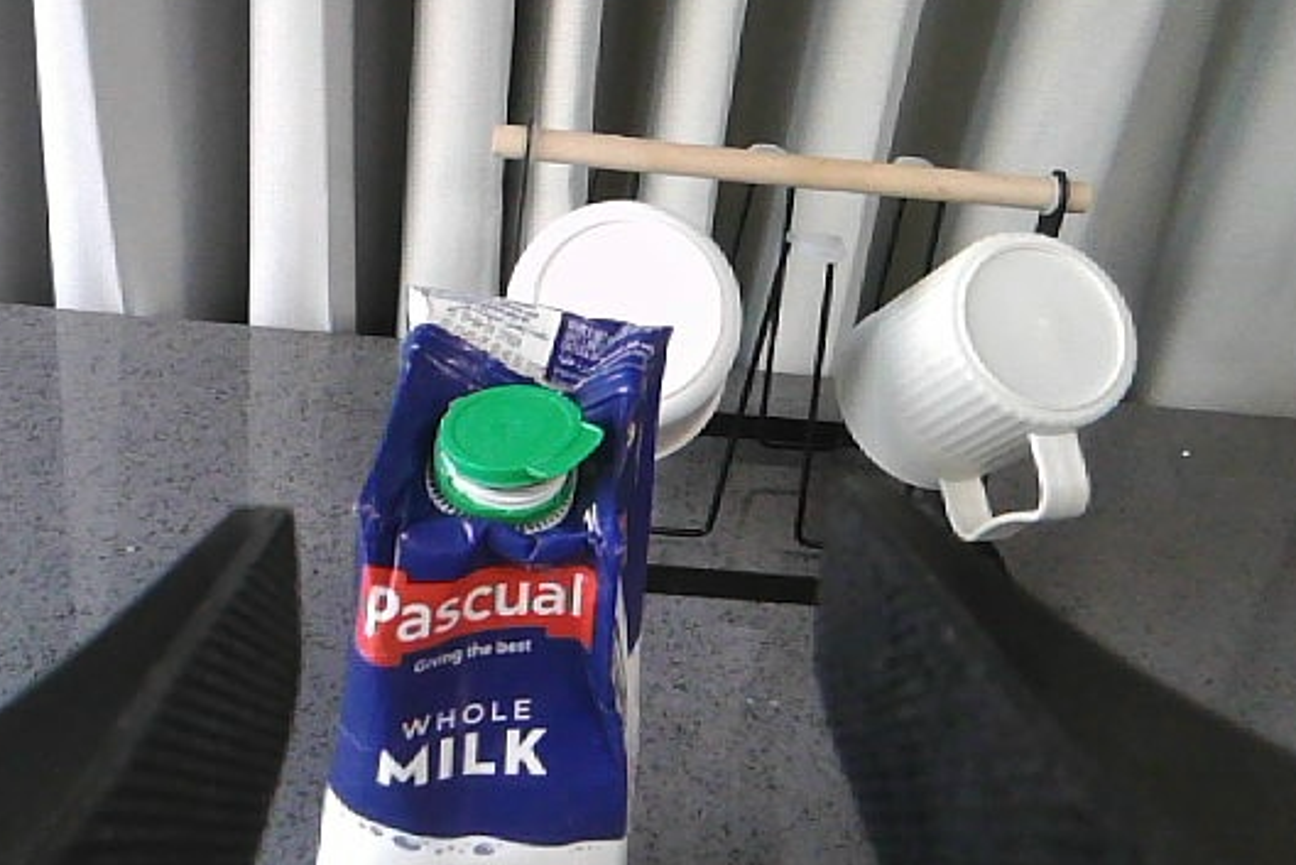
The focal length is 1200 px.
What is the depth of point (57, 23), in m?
0.602
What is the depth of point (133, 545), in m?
0.498
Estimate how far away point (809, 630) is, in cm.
49.2
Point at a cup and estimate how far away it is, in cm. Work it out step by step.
Position in the image: (976, 371)
Opposite edges: (926, 278), (1084, 506)
Apparent size = √((1084 − 926)² + (506 − 278)²) = 277 px
Real size ≈ 9.7 cm
Depth = focal length × real size ÷ apparent size = 1200 × 9.7 ÷ 277 = 42.0 cm
